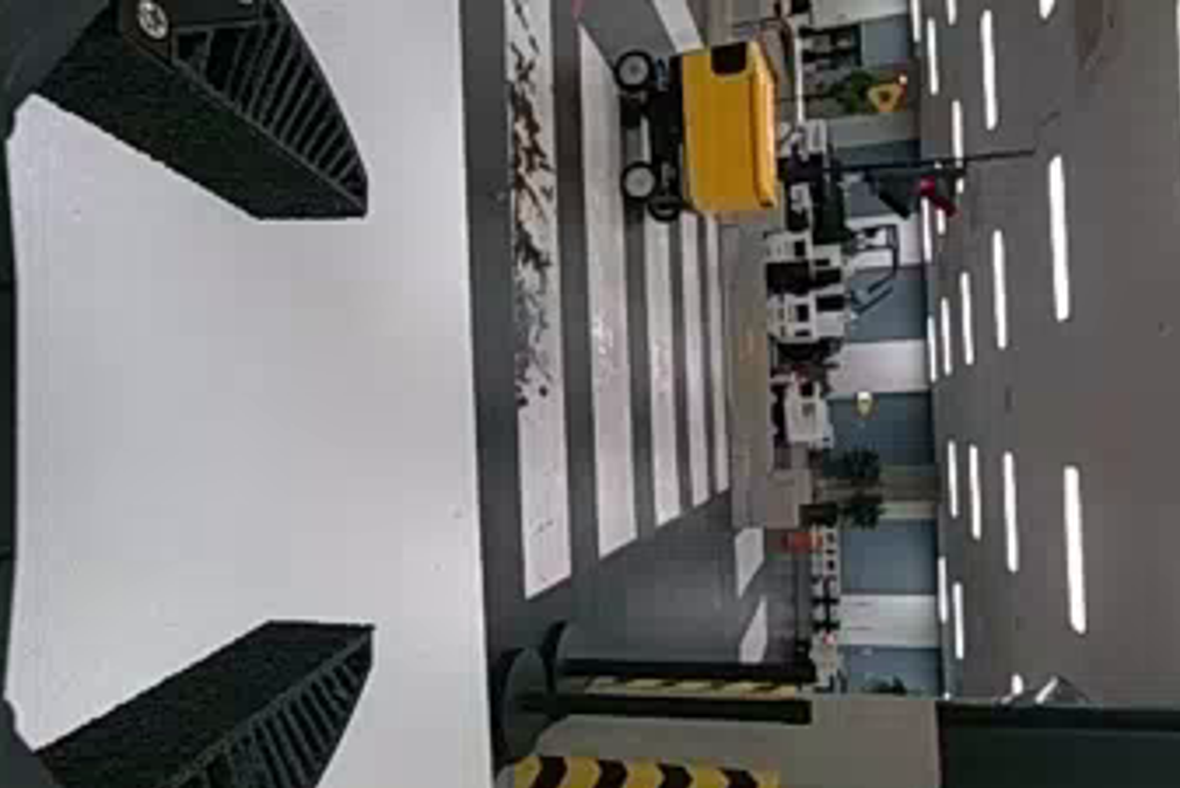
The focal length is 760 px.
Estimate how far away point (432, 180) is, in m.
0.548
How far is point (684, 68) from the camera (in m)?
3.538
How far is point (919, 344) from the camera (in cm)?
1252.4
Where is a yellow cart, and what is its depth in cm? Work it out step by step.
Location: (698, 96)
Edges: (692, 54), (706, 211)
Span in the image = √((706 - 692)² + (211 - 54)²) = 158 px
Real span ≈ 71.2 cm
Distance = focal length · real span / span in the image = 760 · 71.2 / 158 = 342.5 cm
